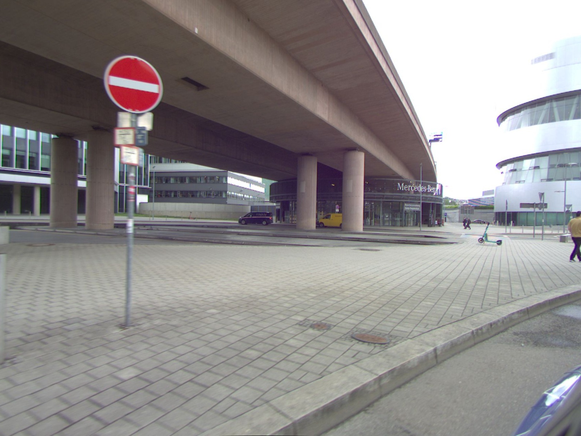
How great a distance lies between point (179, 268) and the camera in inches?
287

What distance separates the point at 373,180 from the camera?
6545cm

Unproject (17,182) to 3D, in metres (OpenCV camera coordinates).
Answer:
(-40.56, -5.03, 50.91)

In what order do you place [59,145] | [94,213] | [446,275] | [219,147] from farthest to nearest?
[219,147] → [59,145] → [94,213] → [446,275]

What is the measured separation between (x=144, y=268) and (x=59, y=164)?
26.6 meters

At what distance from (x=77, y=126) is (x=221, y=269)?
2592 cm

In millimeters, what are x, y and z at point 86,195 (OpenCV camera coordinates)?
(-15330, -1646, 26075)

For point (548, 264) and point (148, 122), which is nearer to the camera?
point (148, 122)

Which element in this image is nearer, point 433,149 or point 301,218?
point 301,218

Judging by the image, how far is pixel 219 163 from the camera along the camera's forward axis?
4583cm

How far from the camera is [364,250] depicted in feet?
42.4

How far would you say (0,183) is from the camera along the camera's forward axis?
5269cm

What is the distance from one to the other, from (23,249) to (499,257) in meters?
14.4

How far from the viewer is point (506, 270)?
949 cm

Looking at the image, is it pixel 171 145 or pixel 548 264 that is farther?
pixel 171 145

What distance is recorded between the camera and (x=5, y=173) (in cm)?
4640

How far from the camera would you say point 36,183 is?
1998 inches

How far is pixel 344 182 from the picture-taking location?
114 feet

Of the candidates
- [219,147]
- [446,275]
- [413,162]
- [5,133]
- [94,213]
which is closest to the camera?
[446,275]

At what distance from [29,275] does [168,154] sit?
3546cm

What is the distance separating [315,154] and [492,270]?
99.5 ft

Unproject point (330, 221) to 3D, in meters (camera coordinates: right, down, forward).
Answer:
(5.41, 0.42, 49.28)

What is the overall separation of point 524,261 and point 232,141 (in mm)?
33861
